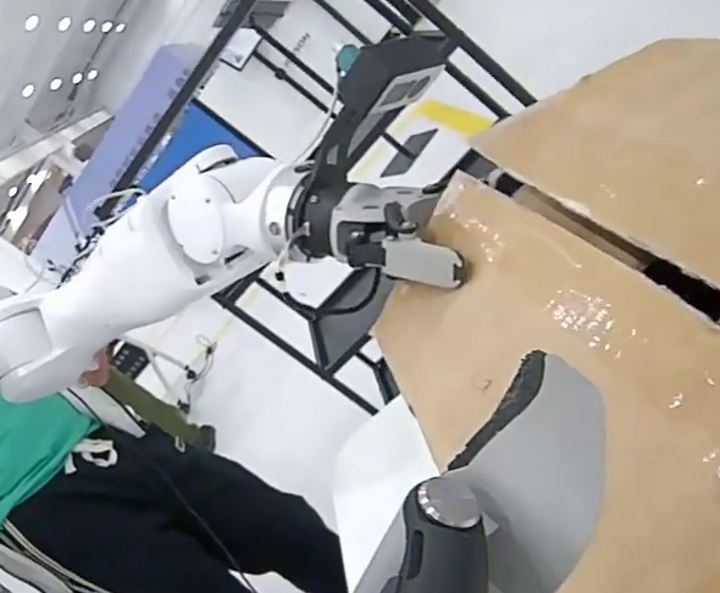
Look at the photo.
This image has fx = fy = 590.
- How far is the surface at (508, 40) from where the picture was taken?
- 2846 mm or so.
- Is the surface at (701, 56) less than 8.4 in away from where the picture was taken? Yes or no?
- no
